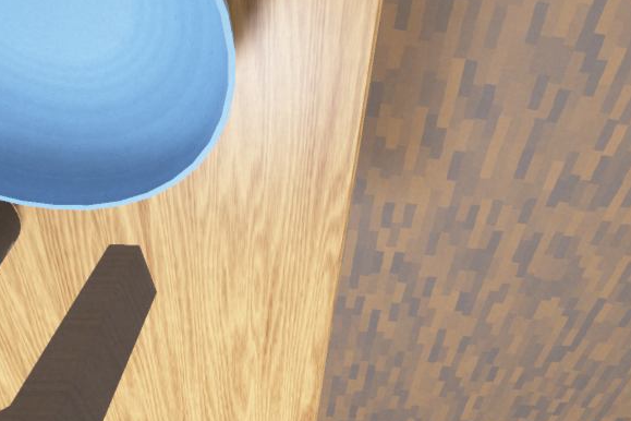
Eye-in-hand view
Q1. What's the straight-line gap from fingertip to the spot at pixel (190, 48)? Give it in cm. Just the number.
A1. 21.6

Q2. Forward gap along the gripper's pointing direction between gripper tips and the spot at pixel (81, 245)? Give it in cm. Just the number.
A2. 20.5

Q3. Am I, at my fingertips, closer than 11 cm to the bowl located at (81, 70)? Yes or no?
A3. no

